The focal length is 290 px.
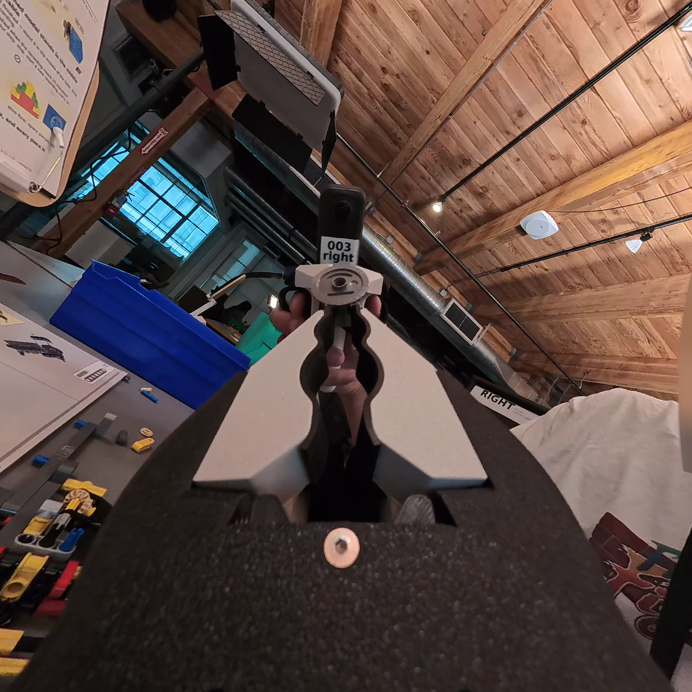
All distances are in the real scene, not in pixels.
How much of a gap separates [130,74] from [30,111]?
6112 mm

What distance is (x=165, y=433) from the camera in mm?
343

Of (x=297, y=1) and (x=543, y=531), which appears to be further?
(x=297, y=1)

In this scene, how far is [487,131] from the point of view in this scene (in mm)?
2534

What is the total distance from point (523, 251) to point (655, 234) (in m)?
1.106

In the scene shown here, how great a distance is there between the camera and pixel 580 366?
403.5 centimetres

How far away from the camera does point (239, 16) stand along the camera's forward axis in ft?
1.882

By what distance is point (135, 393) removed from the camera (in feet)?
1.256

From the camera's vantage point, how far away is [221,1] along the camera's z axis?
3.060 meters

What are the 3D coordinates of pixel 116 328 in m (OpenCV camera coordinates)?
(-0.332, -0.025, 0.419)

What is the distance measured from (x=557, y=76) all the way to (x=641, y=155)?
764 mm

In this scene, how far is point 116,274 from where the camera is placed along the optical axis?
0.491 metres

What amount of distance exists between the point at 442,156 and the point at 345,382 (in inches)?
138.17

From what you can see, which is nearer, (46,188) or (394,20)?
(46,188)

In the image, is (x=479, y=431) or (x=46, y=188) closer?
(x=479, y=431)

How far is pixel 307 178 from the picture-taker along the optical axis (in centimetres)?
346.3

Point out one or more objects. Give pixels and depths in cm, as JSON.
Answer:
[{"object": "blue plastic bin", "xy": [142, 329], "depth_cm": 42.8}]

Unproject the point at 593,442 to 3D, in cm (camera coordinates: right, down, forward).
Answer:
(31.5, 12.3, 36.9)
